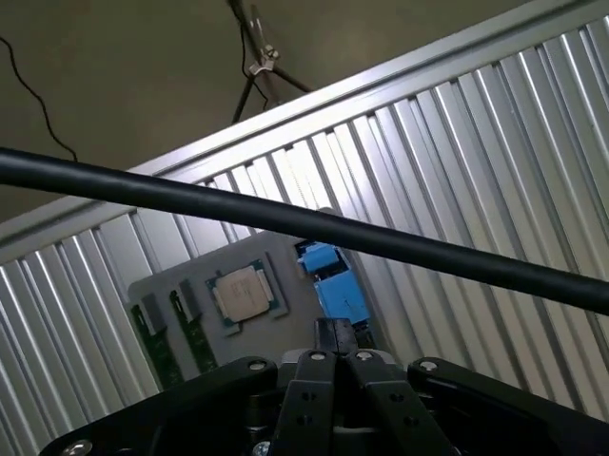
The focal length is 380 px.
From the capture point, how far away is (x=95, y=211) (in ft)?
1.158

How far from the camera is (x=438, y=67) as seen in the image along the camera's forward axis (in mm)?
339

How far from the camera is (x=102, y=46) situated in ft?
3.984

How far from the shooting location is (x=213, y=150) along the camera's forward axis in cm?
34.7

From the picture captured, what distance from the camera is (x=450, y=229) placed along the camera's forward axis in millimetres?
341

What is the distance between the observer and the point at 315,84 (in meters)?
1.201

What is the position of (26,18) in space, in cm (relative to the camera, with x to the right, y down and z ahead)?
(-92.2, -70.9, 123.0)

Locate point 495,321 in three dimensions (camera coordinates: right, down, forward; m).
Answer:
(0.177, 0.083, 0.344)

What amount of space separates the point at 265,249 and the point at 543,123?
0.913ft

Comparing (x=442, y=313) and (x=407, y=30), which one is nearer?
(x=442, y=313)

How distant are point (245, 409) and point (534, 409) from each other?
0.070m

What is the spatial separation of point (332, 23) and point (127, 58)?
676mm

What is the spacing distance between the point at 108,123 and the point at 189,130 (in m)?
0.275

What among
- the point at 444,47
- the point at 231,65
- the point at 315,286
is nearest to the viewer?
the point at 315,286

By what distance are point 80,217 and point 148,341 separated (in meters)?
0.138

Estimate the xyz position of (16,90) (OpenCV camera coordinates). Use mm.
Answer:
(-956, -471, 1231)

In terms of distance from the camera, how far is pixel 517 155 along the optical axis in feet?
1.109

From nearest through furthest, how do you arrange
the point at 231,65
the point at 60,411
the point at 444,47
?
1. the point at 444,47
2. the point at 60,411
3. the point at 231,65

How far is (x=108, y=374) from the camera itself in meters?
0.361

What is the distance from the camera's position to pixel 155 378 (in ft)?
1.120

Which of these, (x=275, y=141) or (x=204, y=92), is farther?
(x=204, y=92)

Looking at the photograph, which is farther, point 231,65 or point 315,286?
point 231,65

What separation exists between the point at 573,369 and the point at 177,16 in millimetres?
1361
